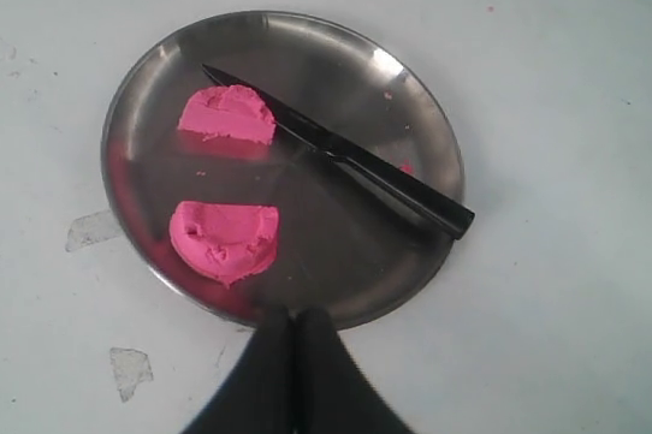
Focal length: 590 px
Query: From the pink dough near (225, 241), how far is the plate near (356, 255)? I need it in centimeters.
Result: 9.8
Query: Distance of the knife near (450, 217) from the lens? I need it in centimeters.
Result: 40.9
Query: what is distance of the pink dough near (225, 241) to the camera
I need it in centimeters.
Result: 36.7
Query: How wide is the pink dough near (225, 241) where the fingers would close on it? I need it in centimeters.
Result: 6.7
